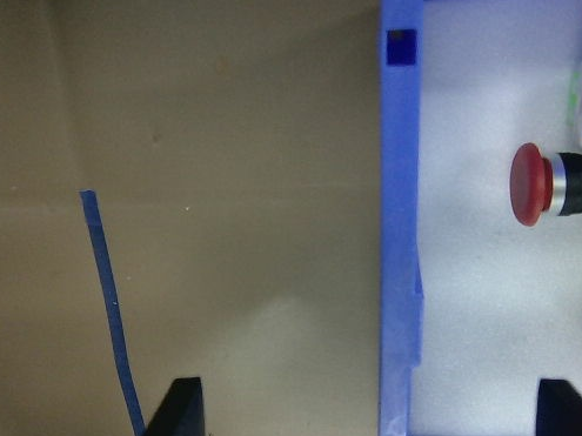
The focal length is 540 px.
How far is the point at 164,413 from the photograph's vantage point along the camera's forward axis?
125 millimetres

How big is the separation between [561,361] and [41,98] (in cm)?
33.3

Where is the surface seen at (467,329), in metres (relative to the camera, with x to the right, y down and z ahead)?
(0.102, 0.064, 0.310)

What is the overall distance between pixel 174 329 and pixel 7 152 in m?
0.148

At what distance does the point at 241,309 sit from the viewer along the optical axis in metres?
0.344

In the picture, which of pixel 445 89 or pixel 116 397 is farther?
pixel 116 397

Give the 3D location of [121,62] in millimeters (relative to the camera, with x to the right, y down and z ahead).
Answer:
(-93, -85, 303)

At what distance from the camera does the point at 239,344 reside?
1.159 ft

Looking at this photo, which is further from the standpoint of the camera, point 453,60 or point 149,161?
point 149,161

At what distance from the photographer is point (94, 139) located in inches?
12.63

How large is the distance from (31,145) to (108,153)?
0.158 feet

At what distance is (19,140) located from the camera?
0.329 meters

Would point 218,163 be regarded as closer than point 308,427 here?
Yes

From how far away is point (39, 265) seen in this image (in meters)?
0.357

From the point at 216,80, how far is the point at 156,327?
0.165m

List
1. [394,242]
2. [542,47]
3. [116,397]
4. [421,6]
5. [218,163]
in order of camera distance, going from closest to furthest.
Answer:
[421,6] < [394,242] < [542,47] < [218,163] < [116,397]

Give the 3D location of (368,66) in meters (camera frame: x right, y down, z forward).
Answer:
(0.040, -0.079, 0.281)

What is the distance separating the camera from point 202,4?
0.935 ft

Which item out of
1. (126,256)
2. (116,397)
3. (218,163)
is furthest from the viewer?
(116,397)

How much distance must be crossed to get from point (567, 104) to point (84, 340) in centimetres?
32.6

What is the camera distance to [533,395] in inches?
12.35

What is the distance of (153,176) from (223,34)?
9.2cm

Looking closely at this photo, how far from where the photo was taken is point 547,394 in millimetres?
131
